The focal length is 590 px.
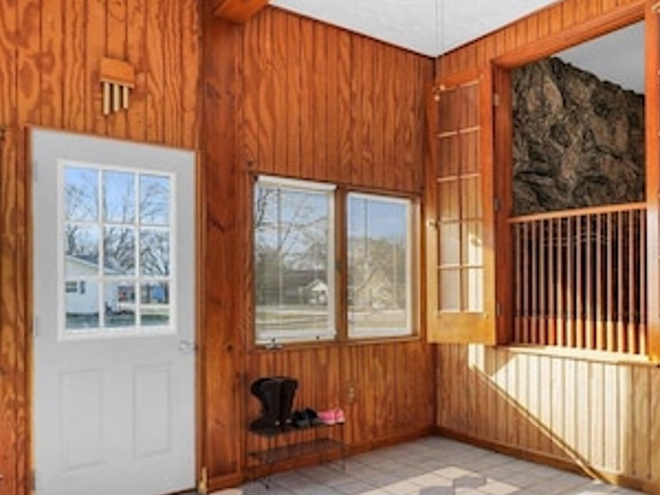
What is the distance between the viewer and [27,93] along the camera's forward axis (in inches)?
132

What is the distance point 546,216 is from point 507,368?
114cm

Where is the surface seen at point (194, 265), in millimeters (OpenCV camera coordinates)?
(-758, 117, 3729)

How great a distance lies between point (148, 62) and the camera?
3666 mm

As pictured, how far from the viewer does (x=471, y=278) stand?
426cm

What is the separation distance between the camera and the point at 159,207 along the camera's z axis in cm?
368

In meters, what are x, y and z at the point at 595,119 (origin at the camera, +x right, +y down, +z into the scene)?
(2.70, -1.29, 5.61)

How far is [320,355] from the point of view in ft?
13.6

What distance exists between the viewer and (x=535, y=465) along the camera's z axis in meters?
3.72

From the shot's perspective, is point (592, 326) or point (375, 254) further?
point (375, 254)

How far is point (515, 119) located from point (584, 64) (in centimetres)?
105

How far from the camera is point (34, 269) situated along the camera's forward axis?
130 inches

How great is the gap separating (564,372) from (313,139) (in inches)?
92.3

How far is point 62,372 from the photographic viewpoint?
333 centimetres

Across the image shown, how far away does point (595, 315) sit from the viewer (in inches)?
140

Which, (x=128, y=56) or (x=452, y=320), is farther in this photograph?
(x=452, y=320)

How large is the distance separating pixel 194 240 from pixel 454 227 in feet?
6.13

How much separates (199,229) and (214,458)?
1369 millimetres

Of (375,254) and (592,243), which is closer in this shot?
(592,243)

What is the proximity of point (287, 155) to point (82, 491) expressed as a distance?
2.29 meters

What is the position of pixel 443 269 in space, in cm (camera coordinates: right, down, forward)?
(91, 18, 449)
